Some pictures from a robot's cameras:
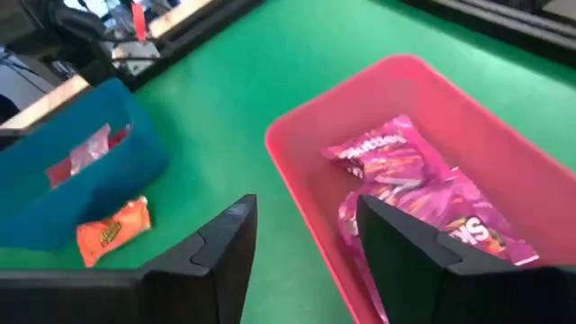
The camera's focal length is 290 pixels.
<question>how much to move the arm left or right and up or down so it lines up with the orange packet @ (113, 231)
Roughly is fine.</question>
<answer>0.18 m to the left; 0.11 m down.</answer>
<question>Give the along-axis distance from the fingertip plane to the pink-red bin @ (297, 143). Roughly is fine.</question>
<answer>0.13 m.</answer>
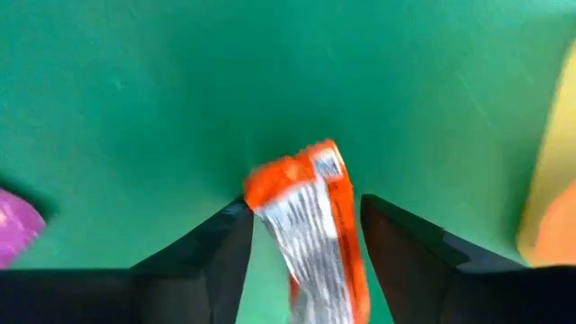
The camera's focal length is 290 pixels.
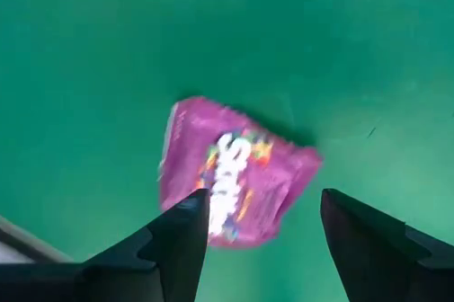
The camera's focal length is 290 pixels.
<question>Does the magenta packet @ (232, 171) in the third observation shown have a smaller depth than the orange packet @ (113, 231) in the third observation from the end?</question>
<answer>Yes.</answer>
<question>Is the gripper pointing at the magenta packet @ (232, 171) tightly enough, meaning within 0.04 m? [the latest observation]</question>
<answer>Yes.</answer>
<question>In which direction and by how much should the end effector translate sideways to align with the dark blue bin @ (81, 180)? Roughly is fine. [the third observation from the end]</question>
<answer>0.21 m to the left.</answer>
